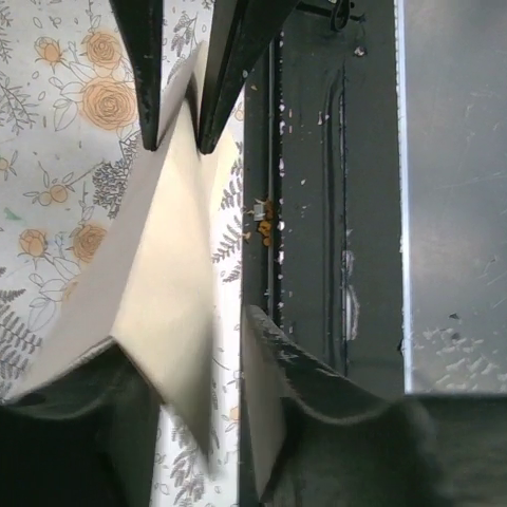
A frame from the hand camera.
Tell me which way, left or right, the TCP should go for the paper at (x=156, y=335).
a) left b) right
a) left
